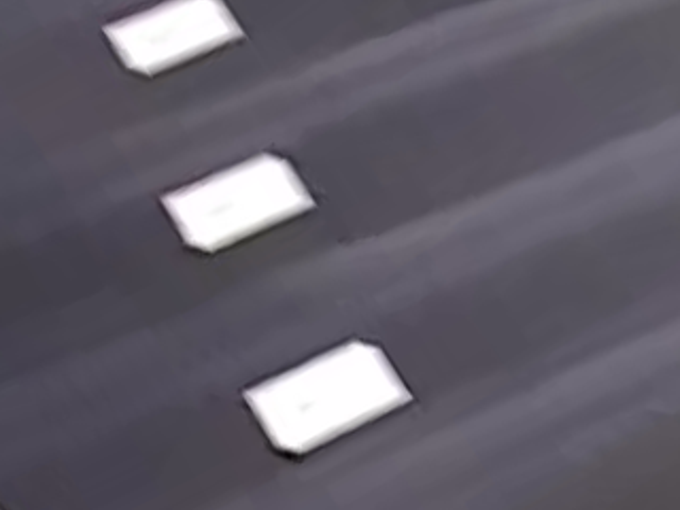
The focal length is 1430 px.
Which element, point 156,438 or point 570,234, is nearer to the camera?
point 156,438

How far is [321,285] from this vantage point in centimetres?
56.3

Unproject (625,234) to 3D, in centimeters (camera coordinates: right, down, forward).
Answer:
(11.4, -0.8, 57.7)

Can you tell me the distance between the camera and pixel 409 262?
0.574 meters

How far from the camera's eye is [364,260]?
1.884ft

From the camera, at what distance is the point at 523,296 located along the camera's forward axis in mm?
563

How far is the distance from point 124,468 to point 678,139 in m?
0.268

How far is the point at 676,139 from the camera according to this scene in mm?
604

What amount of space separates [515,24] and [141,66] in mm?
166

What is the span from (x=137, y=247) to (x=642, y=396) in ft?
0.665

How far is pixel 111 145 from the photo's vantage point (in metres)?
0.592

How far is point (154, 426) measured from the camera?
52.7 cm

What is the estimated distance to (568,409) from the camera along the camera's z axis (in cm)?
53.3

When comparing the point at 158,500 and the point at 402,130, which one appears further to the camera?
the point at 402,130

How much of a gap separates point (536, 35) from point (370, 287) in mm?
149

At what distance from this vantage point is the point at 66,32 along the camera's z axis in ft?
2.087

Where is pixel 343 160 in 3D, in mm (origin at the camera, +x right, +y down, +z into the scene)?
(1, -40, 597)

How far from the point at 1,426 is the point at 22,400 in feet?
0.040

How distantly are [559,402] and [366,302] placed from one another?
8.3cm

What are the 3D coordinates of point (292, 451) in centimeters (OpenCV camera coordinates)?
(-1.8, 7.2, 52.1)
